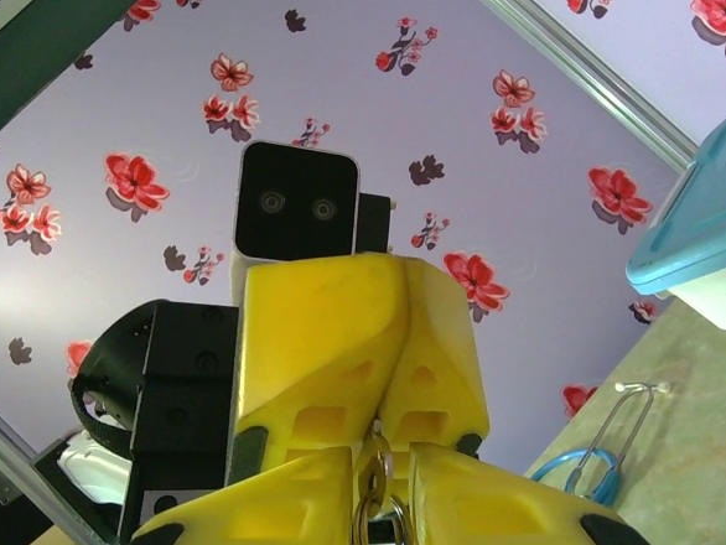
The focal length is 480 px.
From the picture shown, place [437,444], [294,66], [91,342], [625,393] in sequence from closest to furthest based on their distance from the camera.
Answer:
[437,444], [625,393], [91,342], [294,66]

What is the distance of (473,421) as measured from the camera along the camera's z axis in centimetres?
9.1

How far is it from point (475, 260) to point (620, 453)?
0.342 metres

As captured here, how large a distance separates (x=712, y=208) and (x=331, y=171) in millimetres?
307

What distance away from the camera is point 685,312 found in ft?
2.041

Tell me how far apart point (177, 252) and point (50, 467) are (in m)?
0.413

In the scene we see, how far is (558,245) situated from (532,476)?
1.156ft

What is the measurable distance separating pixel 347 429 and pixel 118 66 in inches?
34.60

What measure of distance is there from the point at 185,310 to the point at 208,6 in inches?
32.23

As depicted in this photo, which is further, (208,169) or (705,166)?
(208,169)

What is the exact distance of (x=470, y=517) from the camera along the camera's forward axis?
0.071 meters

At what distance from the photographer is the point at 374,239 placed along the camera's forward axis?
18.1 cm

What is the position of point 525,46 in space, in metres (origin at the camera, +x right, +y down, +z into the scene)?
(0.271, -0.377, 0.798)

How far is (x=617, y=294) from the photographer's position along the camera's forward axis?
0.755m

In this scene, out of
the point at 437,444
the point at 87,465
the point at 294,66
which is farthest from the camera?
the point at 294,66

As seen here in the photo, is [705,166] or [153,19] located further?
[153,19]

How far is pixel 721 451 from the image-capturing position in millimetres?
409

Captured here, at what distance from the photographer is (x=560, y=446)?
0.629 meters

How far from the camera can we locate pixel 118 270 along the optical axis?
0.747 m

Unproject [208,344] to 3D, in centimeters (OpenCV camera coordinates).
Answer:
(-4.6, 2.1, 14.3)

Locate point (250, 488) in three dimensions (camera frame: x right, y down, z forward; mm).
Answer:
(-17, 33, 73)

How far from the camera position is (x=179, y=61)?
787 millimetres

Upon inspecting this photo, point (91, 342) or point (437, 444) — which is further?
point (91, 342)
